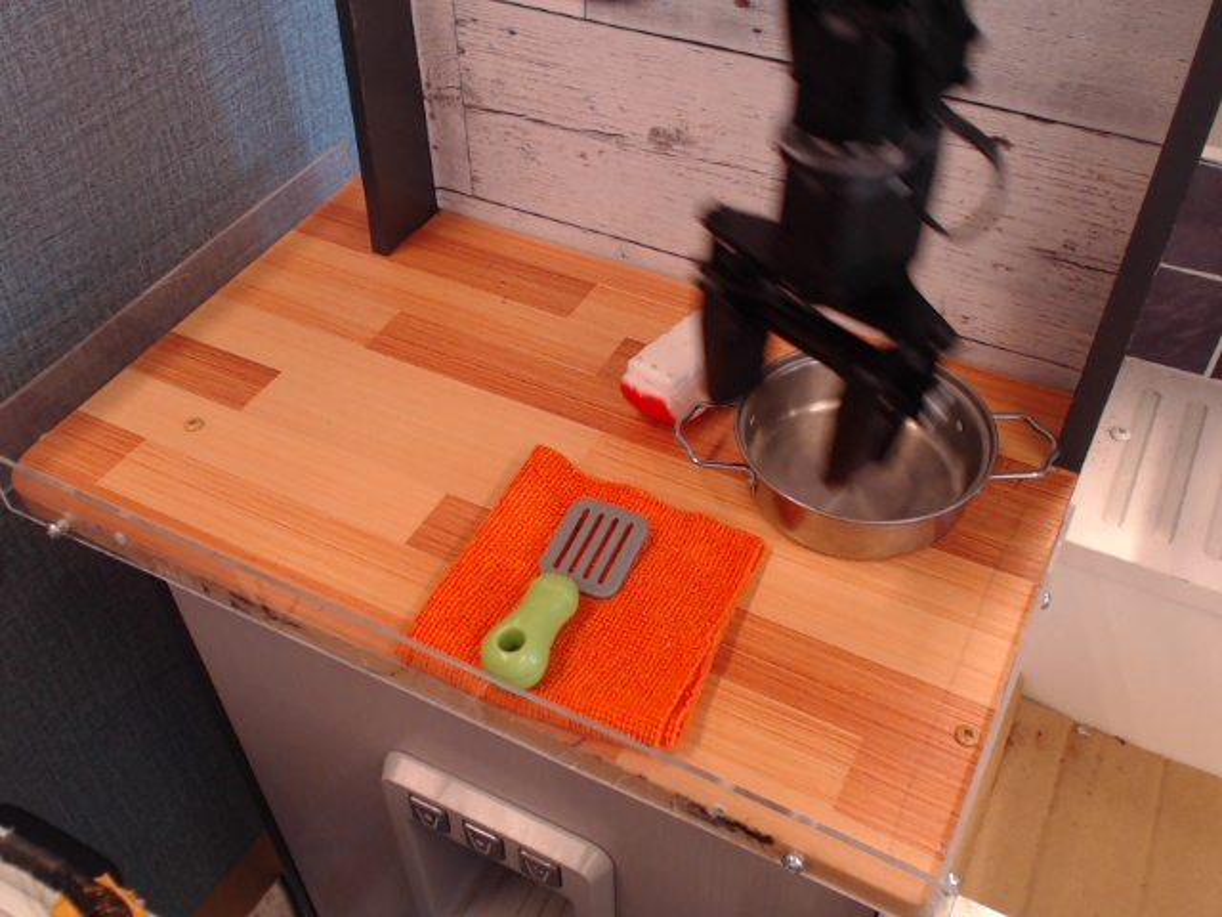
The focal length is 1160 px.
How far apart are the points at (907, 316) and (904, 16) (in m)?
0.09
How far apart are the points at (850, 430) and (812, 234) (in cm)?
6.4
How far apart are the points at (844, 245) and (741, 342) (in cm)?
7.2
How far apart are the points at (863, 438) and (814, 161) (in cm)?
9.0
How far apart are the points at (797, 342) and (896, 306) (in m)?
0.04
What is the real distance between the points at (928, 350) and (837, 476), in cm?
6.1
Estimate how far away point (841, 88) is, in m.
0.33
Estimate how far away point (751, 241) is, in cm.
39.0
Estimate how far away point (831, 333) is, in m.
0.38
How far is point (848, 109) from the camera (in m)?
0.33
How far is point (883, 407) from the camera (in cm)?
36.4
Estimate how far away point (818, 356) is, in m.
0.39
